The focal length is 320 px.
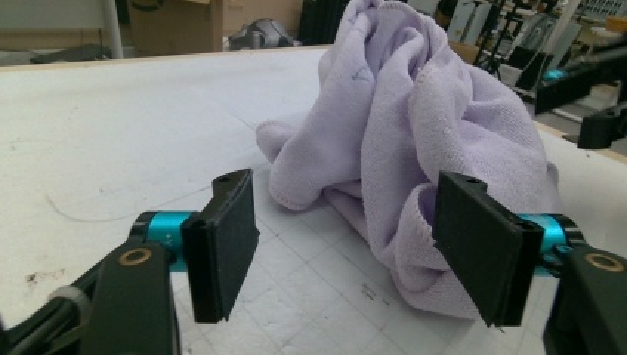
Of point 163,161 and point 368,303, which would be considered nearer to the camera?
point 368,303

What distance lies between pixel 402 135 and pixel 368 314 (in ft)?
0.278

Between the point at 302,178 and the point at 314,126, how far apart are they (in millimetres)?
30

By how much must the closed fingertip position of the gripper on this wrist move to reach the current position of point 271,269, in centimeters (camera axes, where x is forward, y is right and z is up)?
(4.4, -3.1, -3.9)

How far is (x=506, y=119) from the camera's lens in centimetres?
16.4

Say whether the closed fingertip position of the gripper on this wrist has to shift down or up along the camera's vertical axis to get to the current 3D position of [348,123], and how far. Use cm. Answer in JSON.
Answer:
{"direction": "up", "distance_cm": 3.5}

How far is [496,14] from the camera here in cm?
275.1

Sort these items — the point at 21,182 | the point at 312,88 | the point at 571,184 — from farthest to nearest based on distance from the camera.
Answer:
the point at 312,88 > the point at 571,184 > the point at 21,182

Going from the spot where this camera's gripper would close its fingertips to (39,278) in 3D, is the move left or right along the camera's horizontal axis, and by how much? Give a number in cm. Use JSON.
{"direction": "left", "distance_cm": 12.4}

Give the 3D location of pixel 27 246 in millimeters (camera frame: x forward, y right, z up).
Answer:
(143, -128, -31)

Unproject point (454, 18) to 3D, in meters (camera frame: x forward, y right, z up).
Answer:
(3.266, 1.462, 1.622)

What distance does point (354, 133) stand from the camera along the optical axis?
17.3 centimetres

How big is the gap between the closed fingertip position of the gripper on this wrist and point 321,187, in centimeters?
7.4

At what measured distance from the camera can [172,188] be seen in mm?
192

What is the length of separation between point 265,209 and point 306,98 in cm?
19.4

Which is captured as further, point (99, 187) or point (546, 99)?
point (546, 99)

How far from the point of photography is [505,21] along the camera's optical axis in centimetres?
293.4

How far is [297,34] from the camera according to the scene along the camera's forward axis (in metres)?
2.677

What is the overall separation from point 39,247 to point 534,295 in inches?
9.77

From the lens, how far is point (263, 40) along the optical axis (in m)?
2.275

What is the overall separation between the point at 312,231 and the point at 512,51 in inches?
133.18

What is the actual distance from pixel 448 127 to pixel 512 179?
1.66 inches

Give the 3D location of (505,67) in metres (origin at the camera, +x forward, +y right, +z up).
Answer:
(2.832, 1.716, 0.972)

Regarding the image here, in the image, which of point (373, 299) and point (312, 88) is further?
point (312, 88)

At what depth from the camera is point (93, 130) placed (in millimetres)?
226

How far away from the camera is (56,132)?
217mm

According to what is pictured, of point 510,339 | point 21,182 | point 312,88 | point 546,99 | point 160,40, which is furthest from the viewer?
point 160,40
